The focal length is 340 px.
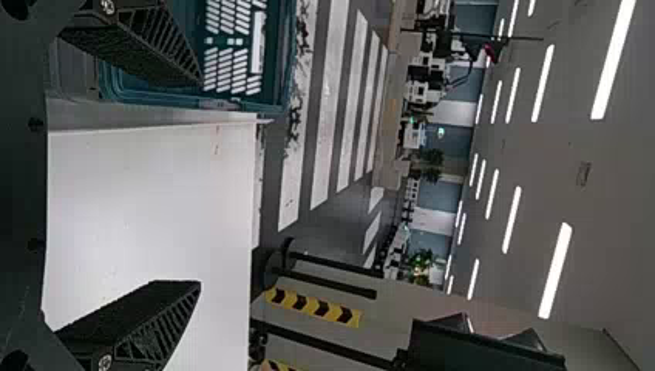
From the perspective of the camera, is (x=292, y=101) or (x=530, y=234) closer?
(x=292, y=101)

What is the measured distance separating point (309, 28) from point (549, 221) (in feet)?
12.517

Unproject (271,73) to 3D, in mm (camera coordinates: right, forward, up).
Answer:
(-82, 486, 161)

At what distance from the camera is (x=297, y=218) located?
318.8 cm

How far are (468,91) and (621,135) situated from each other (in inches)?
394.14

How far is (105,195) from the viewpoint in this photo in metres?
0.420

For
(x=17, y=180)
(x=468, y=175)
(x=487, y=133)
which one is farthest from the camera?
(x=468, y=175)

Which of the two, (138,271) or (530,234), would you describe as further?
(530,234)

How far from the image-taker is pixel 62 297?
0.389 m

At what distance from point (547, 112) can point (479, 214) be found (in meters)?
4.677

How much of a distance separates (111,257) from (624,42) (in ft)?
14.513

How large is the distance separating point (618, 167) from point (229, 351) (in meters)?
3.569

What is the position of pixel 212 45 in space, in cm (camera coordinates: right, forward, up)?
(-17.7, 51.3, 21.3)

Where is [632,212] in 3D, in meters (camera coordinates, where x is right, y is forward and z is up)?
(2.415, 2.630, -0.227)

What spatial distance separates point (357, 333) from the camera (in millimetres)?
2603

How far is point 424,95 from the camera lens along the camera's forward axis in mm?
8819

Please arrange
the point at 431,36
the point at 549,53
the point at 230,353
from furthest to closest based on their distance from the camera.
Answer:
the point at 431,36 → the point at 549,53 → the point at 230,353

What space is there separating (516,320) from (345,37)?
10.290ft

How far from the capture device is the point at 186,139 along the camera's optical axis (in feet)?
1.773

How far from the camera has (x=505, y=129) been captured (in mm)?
7845

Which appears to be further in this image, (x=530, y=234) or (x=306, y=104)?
(x=530, y=234)

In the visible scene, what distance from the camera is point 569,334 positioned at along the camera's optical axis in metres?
2.601

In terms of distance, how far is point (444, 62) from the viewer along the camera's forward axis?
9146 mm
